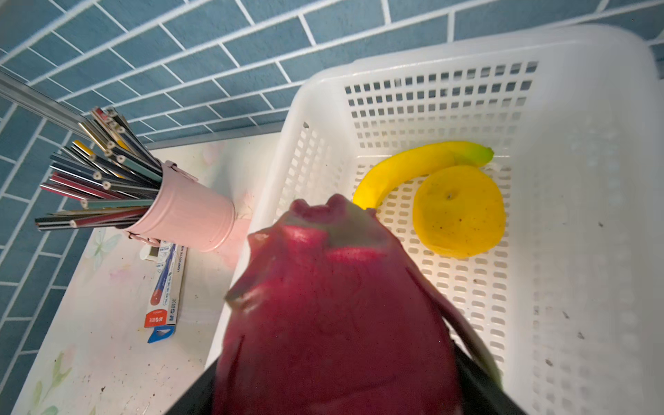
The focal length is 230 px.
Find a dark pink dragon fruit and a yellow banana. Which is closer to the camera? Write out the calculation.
Dark pink dragon fruit: at (334, 315), depth: about 6.6 cm
Yellow banana: at (414, 165), depth: about 25.0 cm
Compare the depths: 6.6 < 25.0
Closer: dark pink dragon fruit
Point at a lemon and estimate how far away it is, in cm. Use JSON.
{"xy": [460, 211], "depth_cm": 18.4}
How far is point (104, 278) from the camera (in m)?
0.45
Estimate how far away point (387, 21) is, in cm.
25.3
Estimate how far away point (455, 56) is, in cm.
19.5
